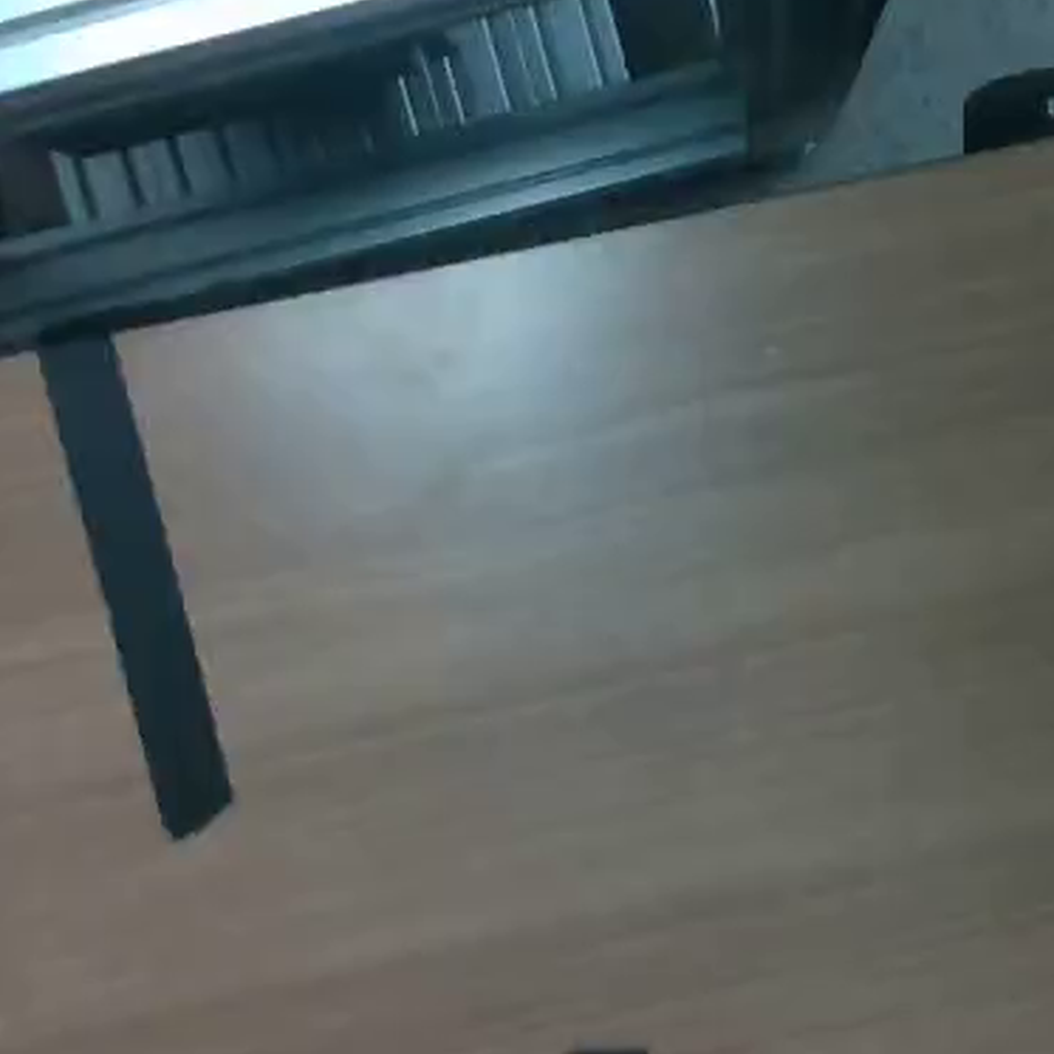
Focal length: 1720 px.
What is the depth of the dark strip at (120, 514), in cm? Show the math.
Actual span: about 15.6 cm
Edge pixels: (74, 341), (203, 827)
Span in pixels = sqrt((203 - 74)^2 + (827 - 341)^2) = 503 px
Depth = focal length * actual span / span in pixels = 1720 * 15.6 / 503 = 53.3 cm
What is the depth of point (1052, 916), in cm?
55.5
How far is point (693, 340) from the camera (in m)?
0.534
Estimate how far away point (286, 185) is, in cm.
105.3
